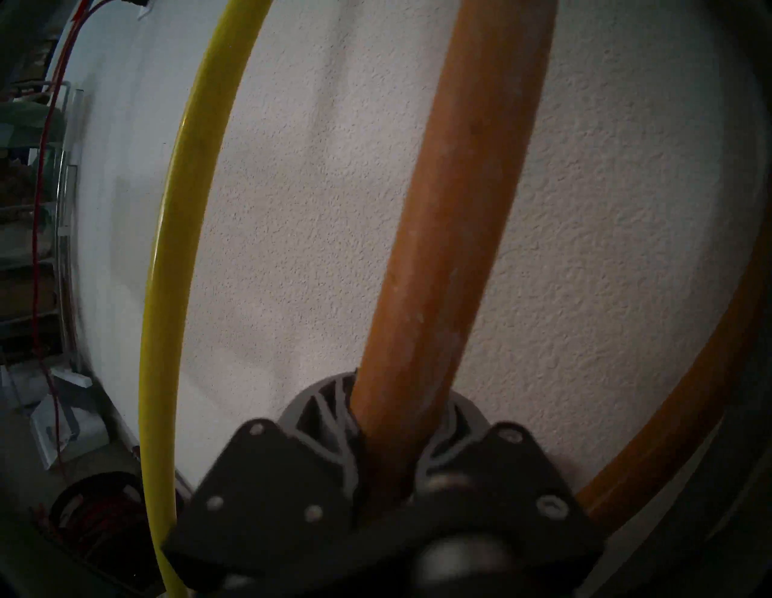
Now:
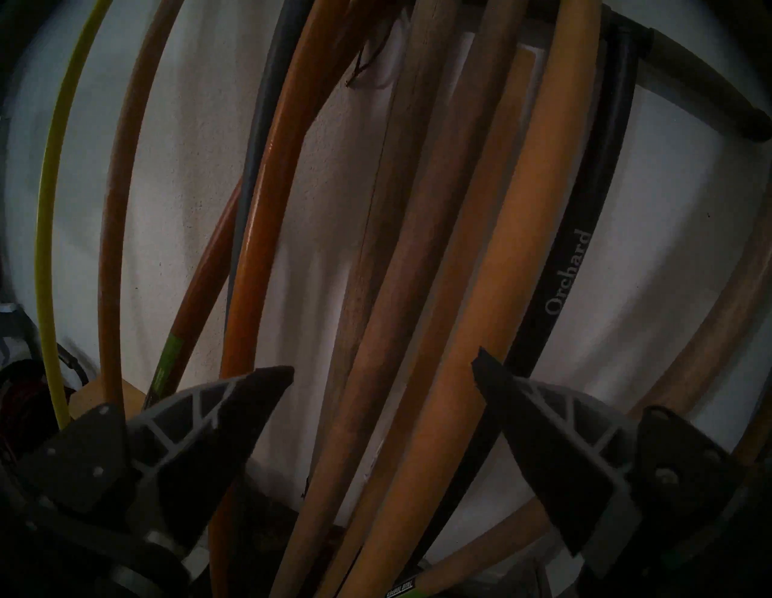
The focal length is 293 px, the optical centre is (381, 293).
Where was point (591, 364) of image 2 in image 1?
out of view
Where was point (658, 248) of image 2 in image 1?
out of view
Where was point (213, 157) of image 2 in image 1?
[469, 360]
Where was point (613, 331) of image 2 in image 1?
out of view
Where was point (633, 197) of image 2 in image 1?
out of view
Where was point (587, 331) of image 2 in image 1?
out of view
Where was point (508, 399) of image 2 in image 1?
on the gripper
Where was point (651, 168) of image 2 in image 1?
out of view
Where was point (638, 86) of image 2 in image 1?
out of view
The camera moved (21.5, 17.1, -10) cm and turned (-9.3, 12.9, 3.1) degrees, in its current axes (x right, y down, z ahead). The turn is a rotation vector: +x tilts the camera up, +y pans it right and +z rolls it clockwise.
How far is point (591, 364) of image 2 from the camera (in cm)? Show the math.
Match in image 1: out of view, so can't triangulate
Estimated depth ≈ 29.8 cm
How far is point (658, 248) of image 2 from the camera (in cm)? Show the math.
Match in image 1: out of view, so can't triangulate
Estimated depth ≈ 24.3 cm
